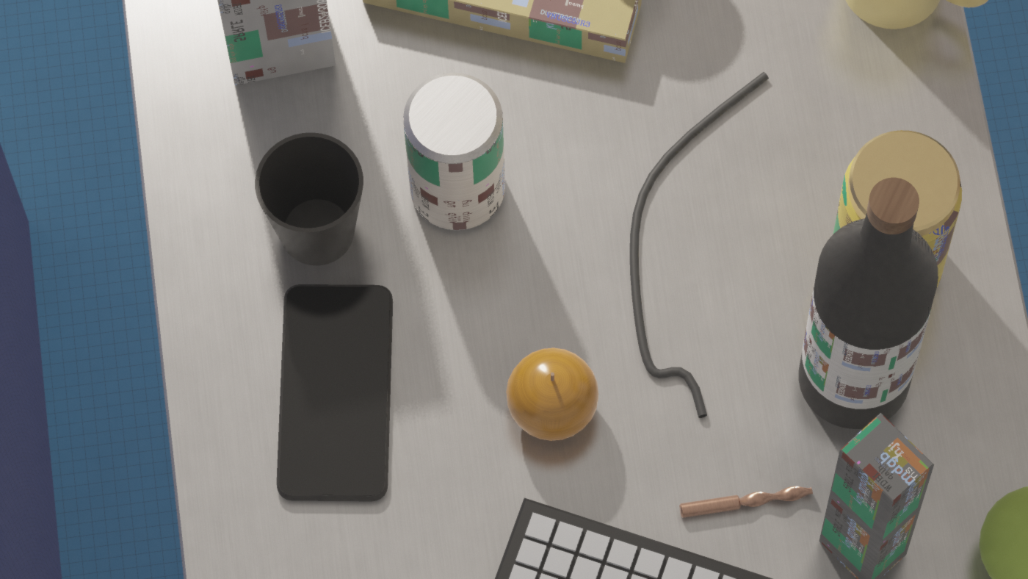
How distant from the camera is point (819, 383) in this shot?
2.297 m

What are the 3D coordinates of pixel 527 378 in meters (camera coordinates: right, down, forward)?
(0.009, 0.059, 2.302)

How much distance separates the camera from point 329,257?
93.58 inches

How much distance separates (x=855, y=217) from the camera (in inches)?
88.97

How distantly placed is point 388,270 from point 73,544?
811mm

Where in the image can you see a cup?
(311, 195)

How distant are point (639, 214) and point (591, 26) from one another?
13.6 centimetres

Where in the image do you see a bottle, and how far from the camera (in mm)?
(869, 311), 2160 mm

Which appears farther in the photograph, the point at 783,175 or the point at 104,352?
the point at 104,352

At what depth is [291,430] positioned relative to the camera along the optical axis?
92.03 inches

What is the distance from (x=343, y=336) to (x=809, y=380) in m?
0.318

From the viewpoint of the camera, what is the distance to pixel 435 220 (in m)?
2.387

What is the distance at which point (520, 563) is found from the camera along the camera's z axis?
2295mm

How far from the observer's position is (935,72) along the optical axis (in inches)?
96.06

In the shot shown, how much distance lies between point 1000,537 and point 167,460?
1.080 meters

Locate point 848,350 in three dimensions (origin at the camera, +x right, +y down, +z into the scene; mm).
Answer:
(213, 39, 2214)

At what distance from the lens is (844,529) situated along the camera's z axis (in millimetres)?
2249

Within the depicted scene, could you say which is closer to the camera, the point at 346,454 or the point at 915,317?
the point at 915,317

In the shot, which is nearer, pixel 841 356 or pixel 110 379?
pixel 841 356
